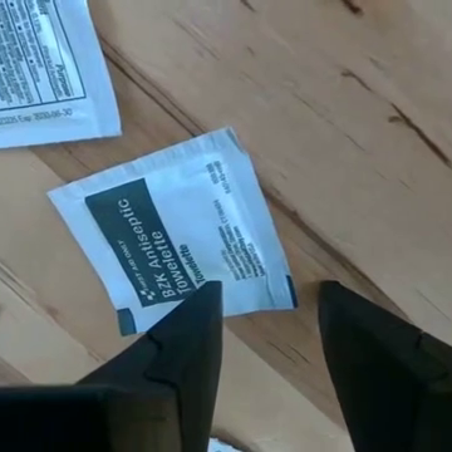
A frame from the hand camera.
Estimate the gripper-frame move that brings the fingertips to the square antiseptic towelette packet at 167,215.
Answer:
left 0.028 meters, then up 0.021 meters, then forward 0.006 meters
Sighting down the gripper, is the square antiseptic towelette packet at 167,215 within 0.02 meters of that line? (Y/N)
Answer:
N
